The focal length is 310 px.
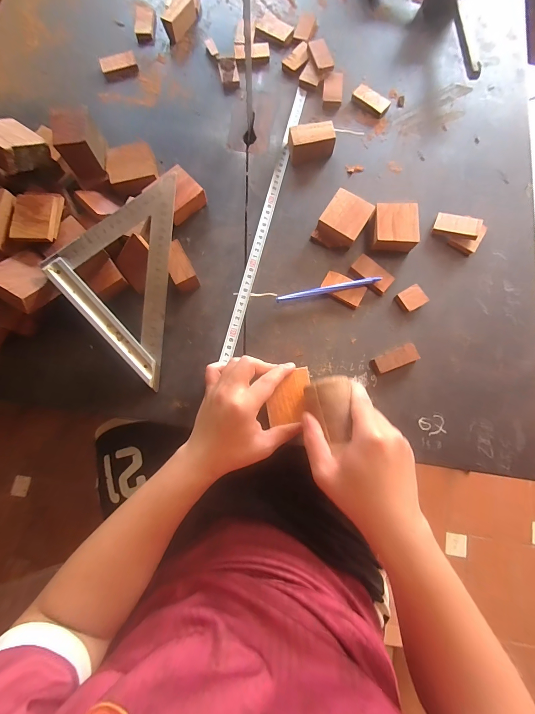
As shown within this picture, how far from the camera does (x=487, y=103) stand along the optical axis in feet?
1.533

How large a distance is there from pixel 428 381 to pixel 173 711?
0.389 meters

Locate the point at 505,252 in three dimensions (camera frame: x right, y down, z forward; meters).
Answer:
(0.326, -0.146, 0.429)

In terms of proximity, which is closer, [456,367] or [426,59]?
[456,367]

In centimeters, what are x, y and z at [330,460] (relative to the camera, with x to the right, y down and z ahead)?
(5.8, 9.6, 29.7)

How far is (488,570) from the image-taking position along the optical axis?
3.825 feet

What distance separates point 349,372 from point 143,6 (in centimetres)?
67.3

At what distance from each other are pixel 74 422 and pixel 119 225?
1.143 m

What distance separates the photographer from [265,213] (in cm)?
42.6

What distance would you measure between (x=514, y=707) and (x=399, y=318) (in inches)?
14.70

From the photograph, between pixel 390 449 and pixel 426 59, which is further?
pixel 426 59

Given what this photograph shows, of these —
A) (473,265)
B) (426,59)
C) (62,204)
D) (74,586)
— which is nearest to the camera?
(74,586)

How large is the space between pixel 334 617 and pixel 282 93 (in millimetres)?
703

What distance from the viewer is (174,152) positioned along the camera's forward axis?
43.9cm

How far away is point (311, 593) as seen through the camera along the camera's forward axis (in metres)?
0.376

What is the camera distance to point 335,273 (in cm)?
40.6

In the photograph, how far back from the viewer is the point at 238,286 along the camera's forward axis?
0.408 meters

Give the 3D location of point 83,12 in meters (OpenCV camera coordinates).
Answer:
(-0.303, -0.568, 0.474)

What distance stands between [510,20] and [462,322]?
0.534 metres

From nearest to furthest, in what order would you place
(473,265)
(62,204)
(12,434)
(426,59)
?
(62,204) < (473,265) < (426,59) < (12,434)

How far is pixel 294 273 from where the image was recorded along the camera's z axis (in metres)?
0.416

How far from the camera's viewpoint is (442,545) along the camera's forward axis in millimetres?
1163

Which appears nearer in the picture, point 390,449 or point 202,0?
point 390,449
